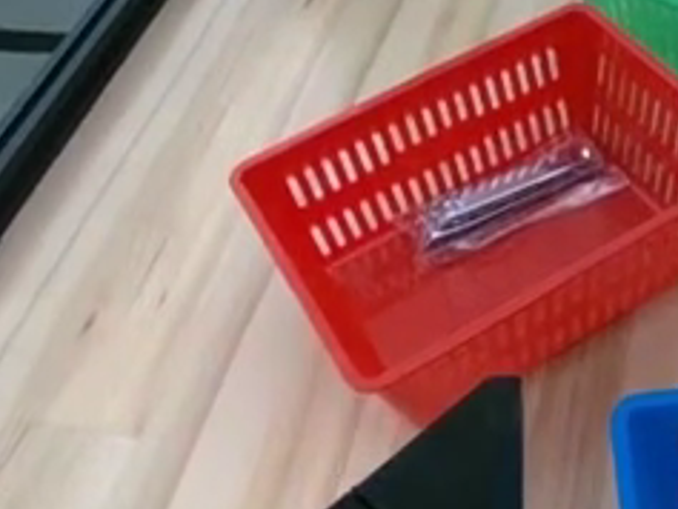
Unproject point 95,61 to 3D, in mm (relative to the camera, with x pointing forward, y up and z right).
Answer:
(488, 94, -114)

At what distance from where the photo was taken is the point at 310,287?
0.306m

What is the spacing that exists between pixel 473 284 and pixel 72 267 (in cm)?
16.9

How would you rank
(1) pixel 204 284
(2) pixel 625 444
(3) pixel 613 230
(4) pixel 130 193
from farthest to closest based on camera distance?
(4) pixel 130 193 > (1) pixel 204 284 > (3) pixel 613 230 > (2) pixel 625 444

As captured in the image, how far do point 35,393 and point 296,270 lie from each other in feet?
0.418

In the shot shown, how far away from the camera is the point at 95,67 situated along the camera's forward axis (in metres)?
0.488

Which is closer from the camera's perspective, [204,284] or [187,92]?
[204,284]

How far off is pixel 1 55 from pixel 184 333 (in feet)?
6.420

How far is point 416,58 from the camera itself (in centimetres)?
44.6

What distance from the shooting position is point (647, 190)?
347 mm

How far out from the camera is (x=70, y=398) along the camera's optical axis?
1.201 ft

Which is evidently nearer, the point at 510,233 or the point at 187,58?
the point at 510,233

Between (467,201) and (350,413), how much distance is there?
0.304 ft

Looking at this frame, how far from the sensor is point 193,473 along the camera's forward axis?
331 mm

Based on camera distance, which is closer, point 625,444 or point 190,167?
point 625,444

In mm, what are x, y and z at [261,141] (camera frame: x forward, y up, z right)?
(434, 51, -32)

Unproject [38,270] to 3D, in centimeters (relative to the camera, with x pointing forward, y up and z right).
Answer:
(41.5, -0.7, -11.9)

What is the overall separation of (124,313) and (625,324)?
0.194m

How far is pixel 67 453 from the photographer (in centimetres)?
35.1

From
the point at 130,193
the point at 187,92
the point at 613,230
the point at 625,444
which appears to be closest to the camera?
the point at 625,444

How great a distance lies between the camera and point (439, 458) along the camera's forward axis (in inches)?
3.25

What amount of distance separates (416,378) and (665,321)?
101mm

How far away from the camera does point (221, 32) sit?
497 mm
